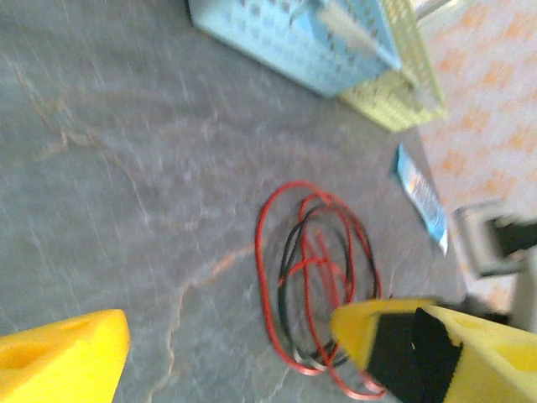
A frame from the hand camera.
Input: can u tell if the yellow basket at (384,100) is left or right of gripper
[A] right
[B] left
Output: [A] right
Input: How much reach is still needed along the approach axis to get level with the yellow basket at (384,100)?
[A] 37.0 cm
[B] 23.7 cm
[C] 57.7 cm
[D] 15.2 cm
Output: [A] 37.0 cm
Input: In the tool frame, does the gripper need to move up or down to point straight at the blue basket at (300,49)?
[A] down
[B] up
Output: [B] up
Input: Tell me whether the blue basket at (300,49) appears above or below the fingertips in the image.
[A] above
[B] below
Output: [A] above
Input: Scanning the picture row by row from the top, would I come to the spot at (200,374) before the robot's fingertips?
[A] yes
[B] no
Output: [B] no
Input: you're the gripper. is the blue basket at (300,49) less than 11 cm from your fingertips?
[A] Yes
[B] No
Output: [B] No
